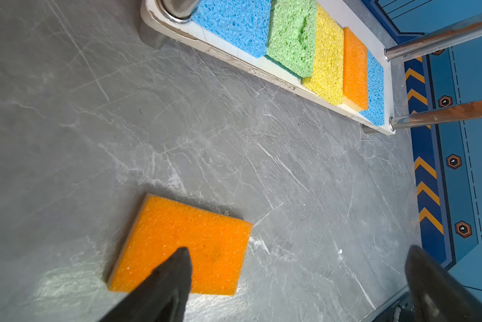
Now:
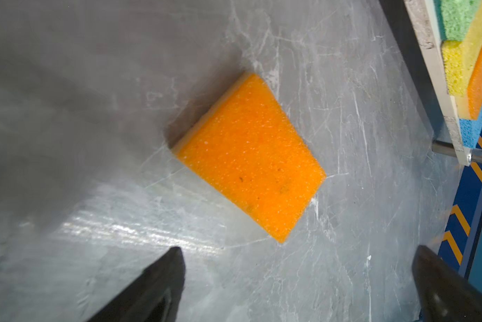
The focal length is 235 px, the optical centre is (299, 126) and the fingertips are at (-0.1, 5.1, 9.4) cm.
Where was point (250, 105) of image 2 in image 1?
[155, 220]
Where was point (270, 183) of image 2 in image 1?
[200, 260]
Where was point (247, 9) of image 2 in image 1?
[128, 151]
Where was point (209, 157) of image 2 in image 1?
[135, 275]
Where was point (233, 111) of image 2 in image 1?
[141, 233]
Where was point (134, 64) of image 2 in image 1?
[51, 246]
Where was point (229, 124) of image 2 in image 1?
[142, 244]
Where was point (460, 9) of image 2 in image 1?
[295, 60]
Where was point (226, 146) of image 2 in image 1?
[146, 260]
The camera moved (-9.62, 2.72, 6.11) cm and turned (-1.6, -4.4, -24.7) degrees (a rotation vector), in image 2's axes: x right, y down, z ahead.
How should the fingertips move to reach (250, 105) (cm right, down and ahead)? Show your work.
In image 1: (155, 220)
Lens distortion: small
Without the rotation = (155, 220) rotated by (1.6, 4.4, 24.7) degrees = (156, 147)
Disparity in x = 156 - 250 = -94 px
Pixels from centre = 156 - 299 = -143 px
Depth = (focal length * move right - pixels from centre * move ahead) / disparity = (235 * (-9.62) - (-143) * 6.11) / (-94) = (-2260.7 - (-873.73)) / (-94) = -1386.97 / (-94) = 14.8 cm
Right of the camera = (x - centre x) * depth / focal length = (250 - 299) * 14.8 / 235 = -3.1 cm
Down from the camera = (y - centre y) * depth / focal length = (105 - 126) * 14.8 / 235 = -1.3 cm
Offset = (right, down, depth) - fingertips = (-3.1, -1.3, 14.8) - (-0.1, 5.1, 9.4) = (-3.0, -6.4, 5.4) cm
Is that point where the fingertips would close? no
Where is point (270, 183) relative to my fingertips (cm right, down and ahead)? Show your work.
In image 1: (200, 260)
Lens distortion: small
Without the rotation = (200, 260) rotated by (1.6, 4.4, 24.7) degrees = (178, 200)
Disparity in x = 178 - 270 = -92 px
Pixels from centre = 178 - 299 = -121 px
Depth = (focal length * move right - pixels from centre * move ahead) / disparity = (235 * (-9.62) - (-121) * 6.11) / (-92) = (-2260.7 - (-739.31)) / (-92) = -1521.39 / (-92) = 16.5 cm
Right of the camera: about -2.1 cm
Down from the camera: about 3.8 cm
Offset = (right, down, depth) - fingertips = (-2.1, 3.8, 16.5) - (-0.1, 5.1, 9.4) = (-2.0, -1.3, 7.1) cm
Is that point where the fingertips would close? no
